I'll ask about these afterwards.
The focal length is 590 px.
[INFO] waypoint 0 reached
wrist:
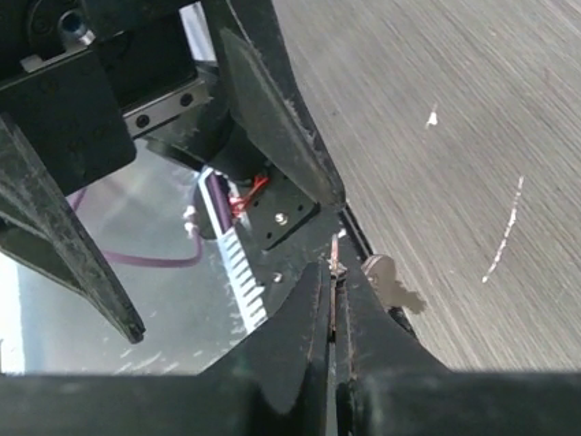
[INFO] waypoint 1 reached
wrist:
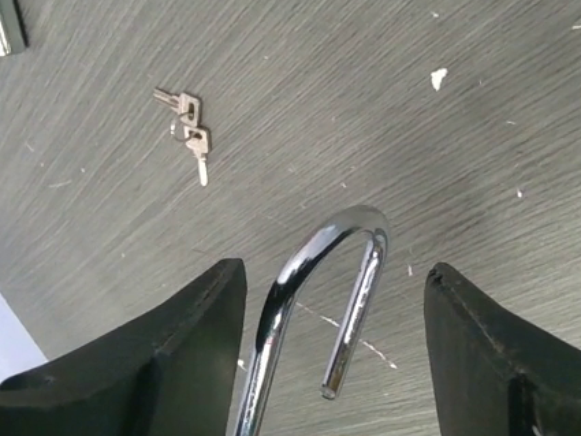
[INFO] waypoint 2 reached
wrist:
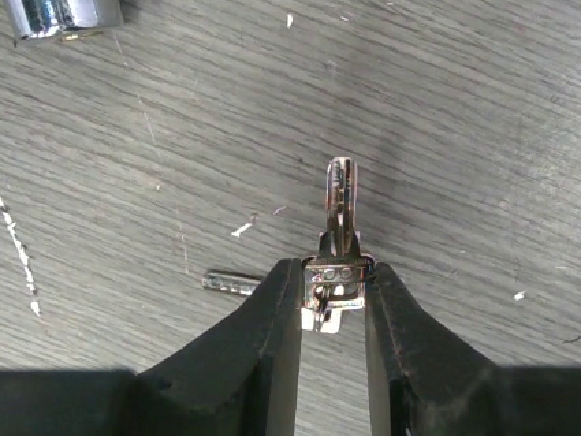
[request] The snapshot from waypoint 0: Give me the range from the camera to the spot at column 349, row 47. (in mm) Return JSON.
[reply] {"result_mm": 563}
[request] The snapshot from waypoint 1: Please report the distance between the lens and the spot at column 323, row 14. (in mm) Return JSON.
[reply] {"result_mm": 278}
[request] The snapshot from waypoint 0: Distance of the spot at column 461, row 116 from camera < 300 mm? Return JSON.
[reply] {"result": false}
